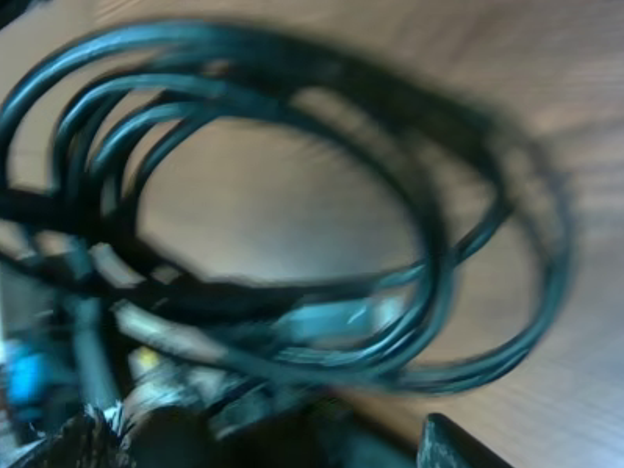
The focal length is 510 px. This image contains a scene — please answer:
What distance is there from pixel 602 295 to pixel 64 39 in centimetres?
74.2

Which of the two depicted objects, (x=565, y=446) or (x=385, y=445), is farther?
(x=385, y=445)

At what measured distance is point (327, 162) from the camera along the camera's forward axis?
1.202 feet

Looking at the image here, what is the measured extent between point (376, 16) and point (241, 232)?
0.224 m

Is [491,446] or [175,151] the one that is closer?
[491,446]

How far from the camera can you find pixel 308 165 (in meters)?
0.382

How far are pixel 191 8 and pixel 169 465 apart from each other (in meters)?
0.418

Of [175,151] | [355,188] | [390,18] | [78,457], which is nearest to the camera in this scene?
[78,457]

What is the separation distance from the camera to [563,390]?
25.2 centimetres

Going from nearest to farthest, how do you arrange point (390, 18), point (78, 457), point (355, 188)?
point (78, 457) → point (390, 18) → point (355, 188)

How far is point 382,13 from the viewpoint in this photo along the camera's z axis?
1.034ft

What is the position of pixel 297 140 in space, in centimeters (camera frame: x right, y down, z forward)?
(-1.2, -7.1, 38.9)

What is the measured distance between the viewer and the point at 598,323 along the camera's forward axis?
0.237 meters

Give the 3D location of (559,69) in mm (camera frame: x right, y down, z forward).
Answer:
(111, -74, 240)

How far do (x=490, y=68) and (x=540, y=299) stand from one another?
118 millimetres

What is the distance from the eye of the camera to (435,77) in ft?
0.953

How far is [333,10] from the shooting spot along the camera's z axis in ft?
1.134

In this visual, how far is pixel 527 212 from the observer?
258 mm

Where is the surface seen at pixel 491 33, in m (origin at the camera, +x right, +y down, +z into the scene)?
(0.089, -0.100, 0.263)

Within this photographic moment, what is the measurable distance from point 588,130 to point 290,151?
21.7cm

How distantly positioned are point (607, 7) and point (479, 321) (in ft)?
0.519

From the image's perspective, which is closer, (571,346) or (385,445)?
(571,346)

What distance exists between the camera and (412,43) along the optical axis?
0.985ft
